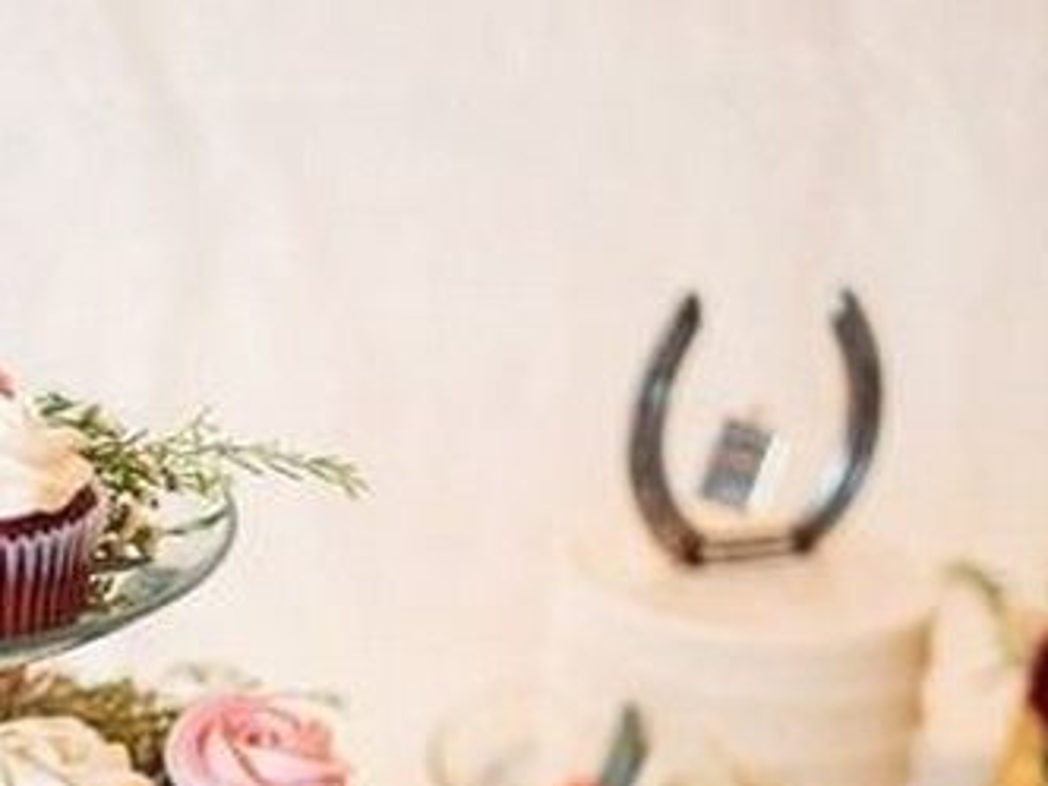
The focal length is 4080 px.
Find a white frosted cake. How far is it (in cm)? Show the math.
Position in the image: (749, 677)
Edge pixels: (550, 623), (917, 721)
Size in pixels = √((917 - 550)² + (721 - 623)²) = 380 px
Real size ≈ 15.0 cm
Distance = focal length × real size / size in pixels = 4080 × 15.0 / 380 = 161.1 cm
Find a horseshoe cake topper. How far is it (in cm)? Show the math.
Position in the image: (834, 475)
Edge pixels: (636, 497), (882, 386)
Size in pixels = √((882 - 636)² + (497 - 386)²) = 270 px
Real size ≈ 11.1 cm
Distance = focal length × real size / size in pixels = 4080 × 11.1 / 270 = 167.7 cm
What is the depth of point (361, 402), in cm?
178.5
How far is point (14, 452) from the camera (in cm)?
114.0
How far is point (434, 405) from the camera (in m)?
1.802
